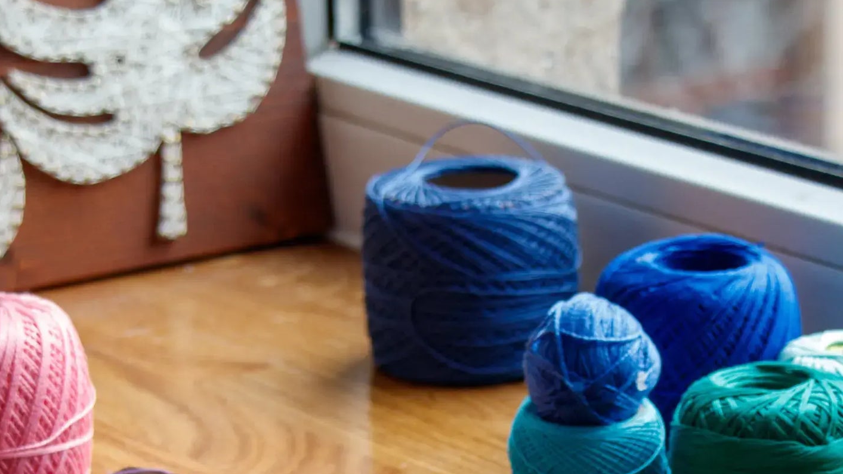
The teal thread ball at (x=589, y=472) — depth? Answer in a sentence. It's 101.5 cm away.
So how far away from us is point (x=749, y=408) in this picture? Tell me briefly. Roughly 99.0 cm.
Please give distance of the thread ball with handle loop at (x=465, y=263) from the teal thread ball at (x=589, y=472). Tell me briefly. Close to 15.7 cm.
